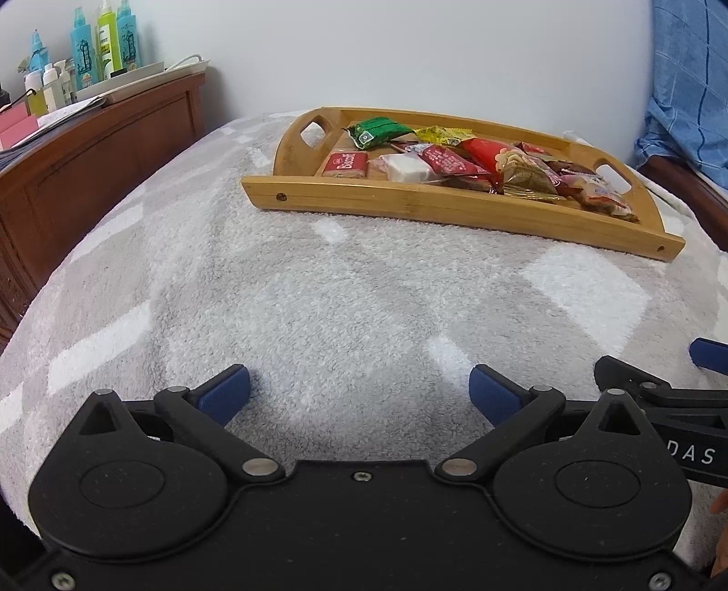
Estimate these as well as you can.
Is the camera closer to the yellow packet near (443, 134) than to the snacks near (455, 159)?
no
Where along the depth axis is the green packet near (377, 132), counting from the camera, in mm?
roughly 314 millimeters
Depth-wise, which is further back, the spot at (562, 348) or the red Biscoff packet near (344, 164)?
the red Biscoff packet near (344, 164)
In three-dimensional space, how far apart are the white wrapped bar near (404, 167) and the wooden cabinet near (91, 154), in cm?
roughly 38 centimeters
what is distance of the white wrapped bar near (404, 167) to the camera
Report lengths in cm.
roughly 25 centimeters
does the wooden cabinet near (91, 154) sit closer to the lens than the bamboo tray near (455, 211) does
no
